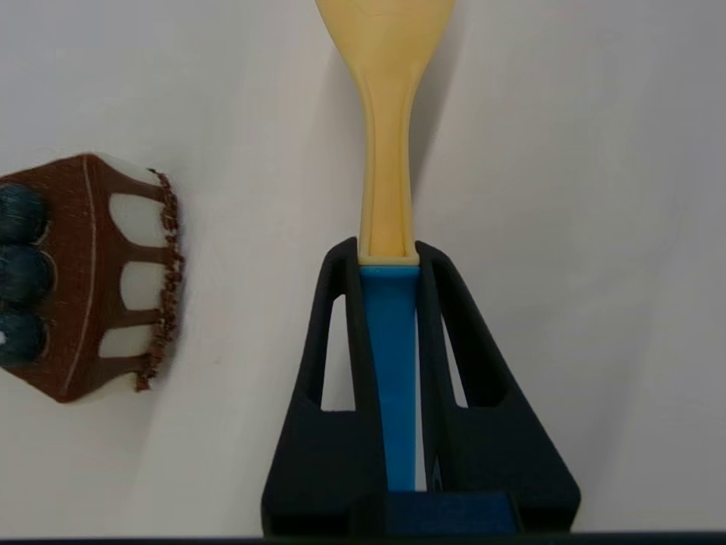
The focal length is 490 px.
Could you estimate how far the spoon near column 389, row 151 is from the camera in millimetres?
122 millimeters
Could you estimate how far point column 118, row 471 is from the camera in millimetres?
176 millimeters
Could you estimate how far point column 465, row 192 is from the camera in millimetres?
172 millimeters
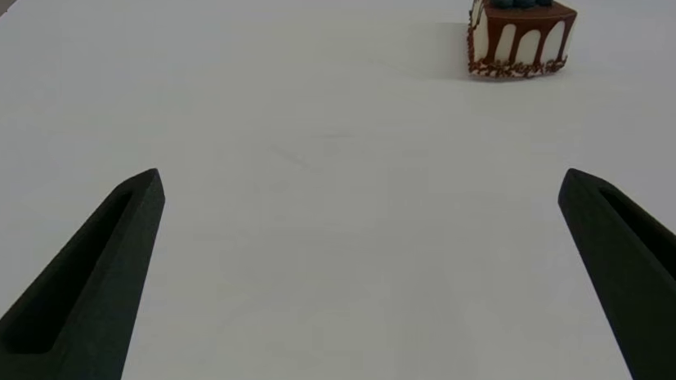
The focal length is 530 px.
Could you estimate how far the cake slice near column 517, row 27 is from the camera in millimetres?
360 millimeters
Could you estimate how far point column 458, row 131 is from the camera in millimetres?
335 millimeters
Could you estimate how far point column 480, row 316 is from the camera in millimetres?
230 millimeters
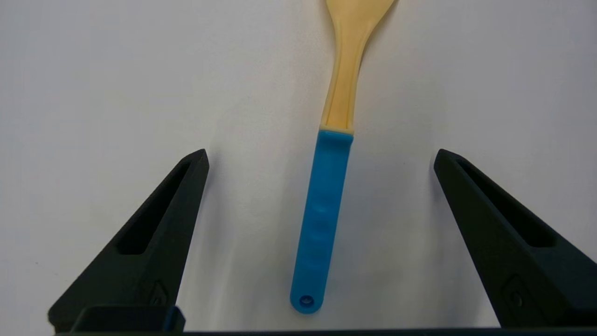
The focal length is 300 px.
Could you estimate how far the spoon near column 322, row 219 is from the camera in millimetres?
125 millimeters
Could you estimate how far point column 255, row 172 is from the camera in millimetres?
139 millimeters
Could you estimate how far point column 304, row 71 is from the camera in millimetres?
141 millimeters
